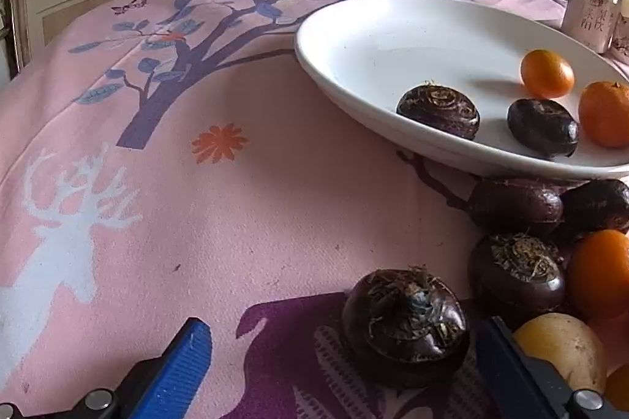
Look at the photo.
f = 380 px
| the wrinkled dark fruit at <403, 322> span across | 4.0 cm. |
| nearer the camera, the wrinkled dark fruit at <403, 322> or the smooth orange at <611, 109> | The wrinkled dark fruit. |
| the pink patterned cloth at <162, 170> to the wrinkled dark fruit at <403, 322> straight line | 14.9 cm. |
